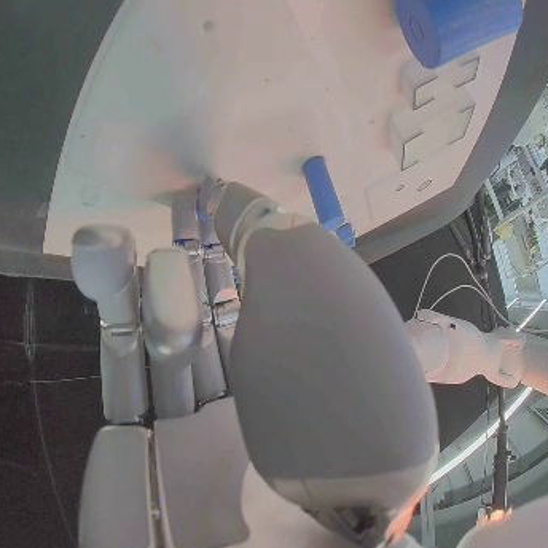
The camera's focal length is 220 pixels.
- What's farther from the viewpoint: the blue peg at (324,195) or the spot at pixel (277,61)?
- Looking at the blue peg at (324,195) and the spot at pixel (277,61), the one further back is the blue peg at (324,195).
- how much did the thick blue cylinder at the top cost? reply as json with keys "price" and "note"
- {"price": null, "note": "can't tell the price from the photo"}
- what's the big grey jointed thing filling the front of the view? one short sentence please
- it's a robot hand with jointed fingers.
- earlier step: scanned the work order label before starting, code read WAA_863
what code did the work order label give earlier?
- it was WAA_863
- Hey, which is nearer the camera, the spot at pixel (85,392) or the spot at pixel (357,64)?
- For the spot at pixel (85,392) versus the spot at pixel (357,64), closer to the camera is the spot at pixel (357,64).
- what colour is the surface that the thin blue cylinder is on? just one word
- white
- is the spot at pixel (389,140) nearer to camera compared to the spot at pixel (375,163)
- Yes
